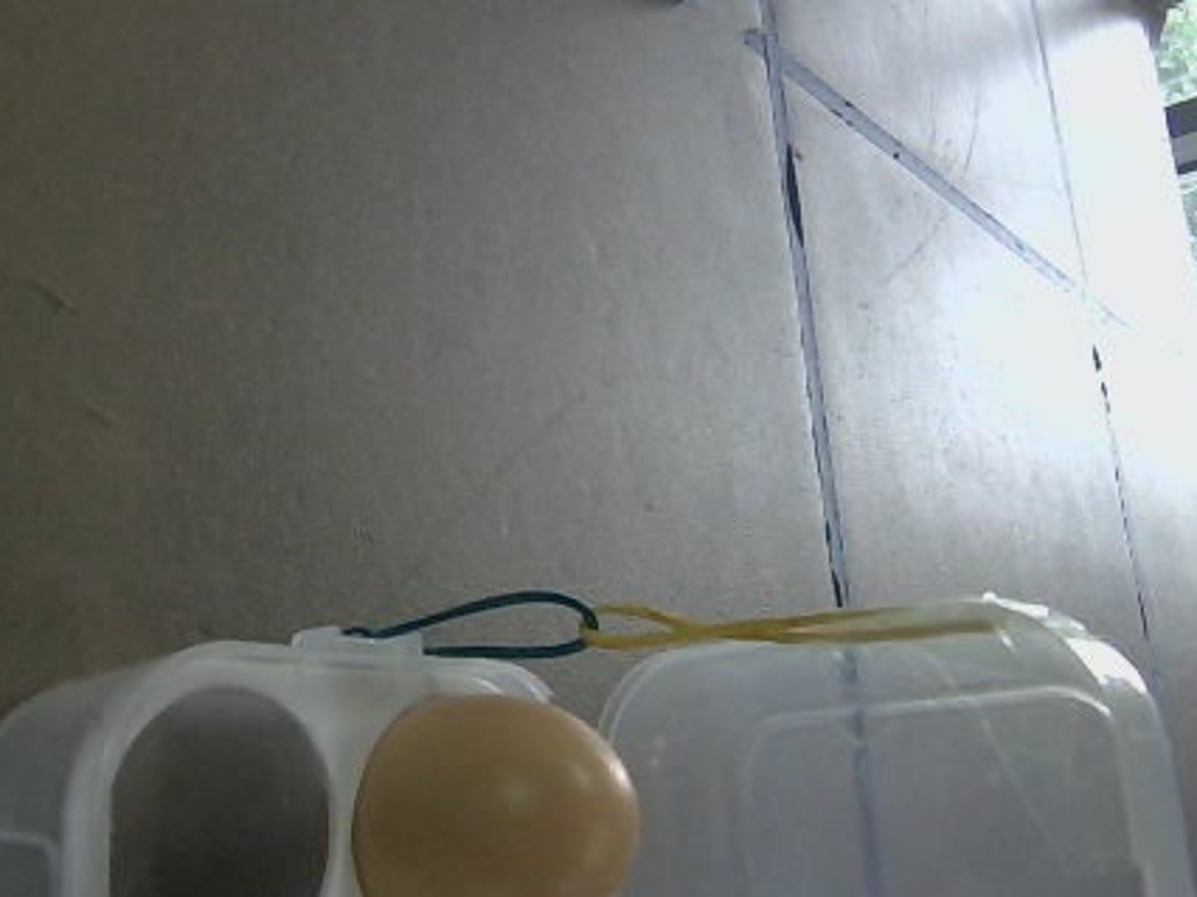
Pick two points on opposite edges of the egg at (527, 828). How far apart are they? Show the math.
Real span ≈ 4.5 cm
Edges: (352, 828), (636, 828)
Apparent span = 636 - 352 = 284 px
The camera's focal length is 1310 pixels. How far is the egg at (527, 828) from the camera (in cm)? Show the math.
Depth = focal length × real span / apparent span = 1310 × 4.5 / 284 = 20.8 cm
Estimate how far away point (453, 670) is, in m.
0.224
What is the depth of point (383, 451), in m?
0.272
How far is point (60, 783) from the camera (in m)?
0.170
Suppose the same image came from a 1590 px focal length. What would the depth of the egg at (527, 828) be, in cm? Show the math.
Depth = focal length × real span / apparent span = 1590 × 4.5 / 284 = 25.2 cm
